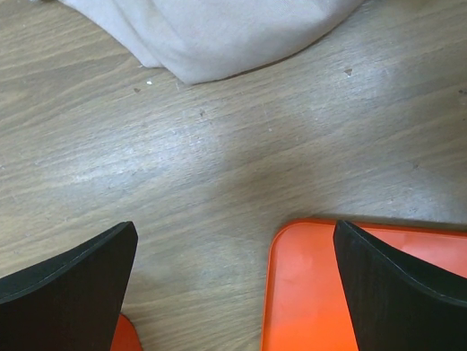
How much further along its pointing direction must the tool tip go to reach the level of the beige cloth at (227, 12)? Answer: 3.8 in
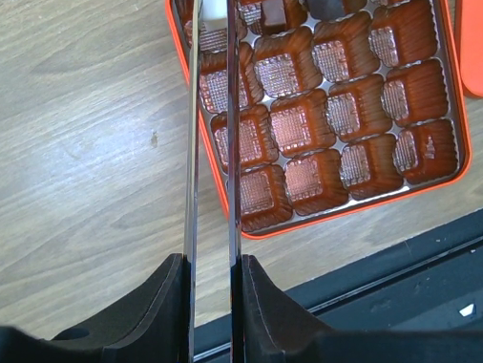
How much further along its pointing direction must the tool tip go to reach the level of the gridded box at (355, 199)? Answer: 4.1 in
